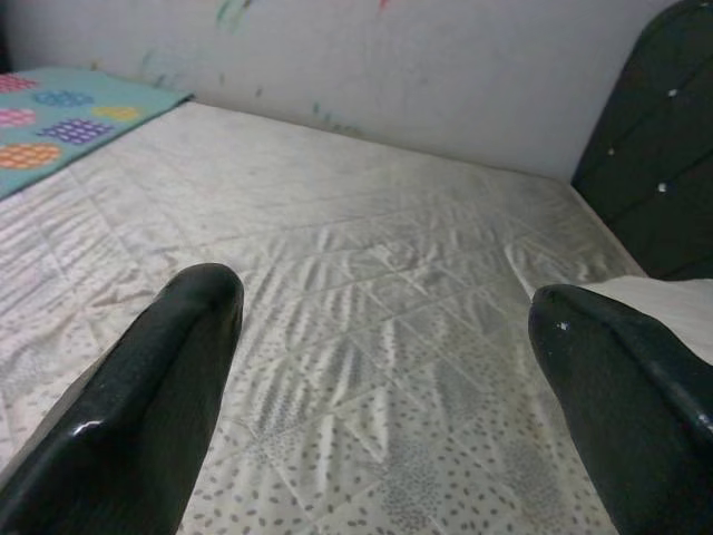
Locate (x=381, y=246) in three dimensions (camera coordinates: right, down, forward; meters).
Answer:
(0.035, -0.037, 0.854)

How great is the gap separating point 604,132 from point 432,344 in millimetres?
952

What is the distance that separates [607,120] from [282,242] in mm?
991

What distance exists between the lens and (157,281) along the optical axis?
0.647 m

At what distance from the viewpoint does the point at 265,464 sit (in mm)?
449

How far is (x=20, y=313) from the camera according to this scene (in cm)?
55.1

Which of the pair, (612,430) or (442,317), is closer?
(612,430)

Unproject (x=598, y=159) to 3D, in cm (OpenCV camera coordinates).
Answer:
(64.8, -29.4, 124.3)

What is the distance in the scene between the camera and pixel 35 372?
1.596 ft

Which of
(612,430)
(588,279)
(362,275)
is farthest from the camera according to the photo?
(588,279)

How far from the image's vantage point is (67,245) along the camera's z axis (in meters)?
0.677

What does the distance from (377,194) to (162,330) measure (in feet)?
3.260

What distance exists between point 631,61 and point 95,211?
4.313 ft

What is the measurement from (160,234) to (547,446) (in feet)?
2.138

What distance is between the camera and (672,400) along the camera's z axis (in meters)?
0.062

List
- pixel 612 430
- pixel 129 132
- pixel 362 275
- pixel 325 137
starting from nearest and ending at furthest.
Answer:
pixel 612 430, pixel 362 275, pixel 129 132, pixel 325 137

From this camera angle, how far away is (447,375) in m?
0.607

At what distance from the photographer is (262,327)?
611 mm

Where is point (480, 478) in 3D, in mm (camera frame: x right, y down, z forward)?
(126, 227, 485)

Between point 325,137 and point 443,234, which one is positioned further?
point 325,137

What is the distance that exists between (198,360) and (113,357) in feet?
0.044

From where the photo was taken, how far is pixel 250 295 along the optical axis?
659 millimetres
